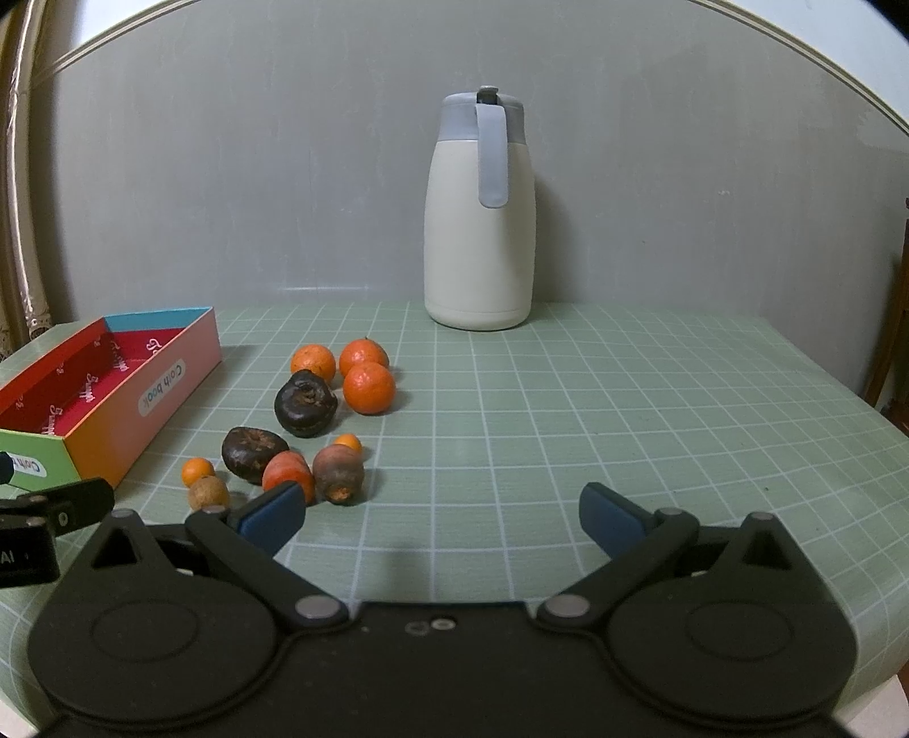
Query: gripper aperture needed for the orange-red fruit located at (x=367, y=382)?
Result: It measures about 3.8 cm.
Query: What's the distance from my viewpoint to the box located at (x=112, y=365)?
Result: About 38.0 cm from the camera.
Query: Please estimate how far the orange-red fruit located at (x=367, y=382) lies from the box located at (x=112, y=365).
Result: Around 33.9 cm, point to point.
